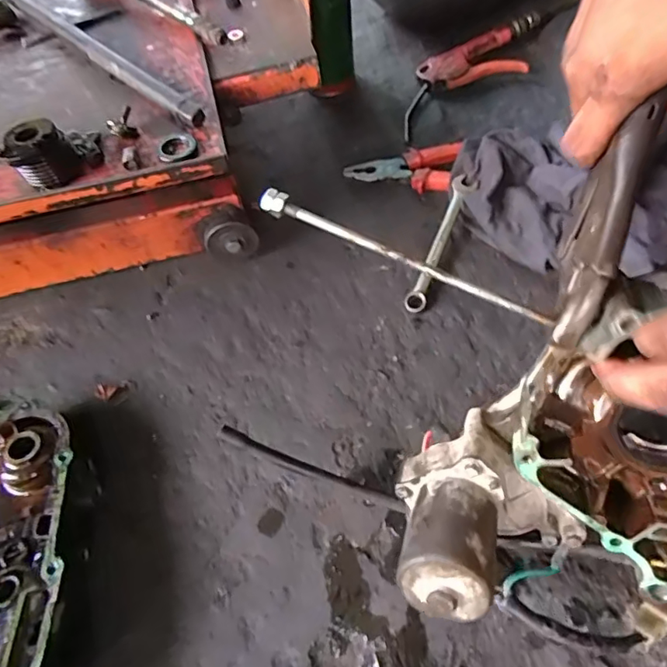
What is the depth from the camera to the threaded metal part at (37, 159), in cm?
34.0
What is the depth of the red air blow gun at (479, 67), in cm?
64.5
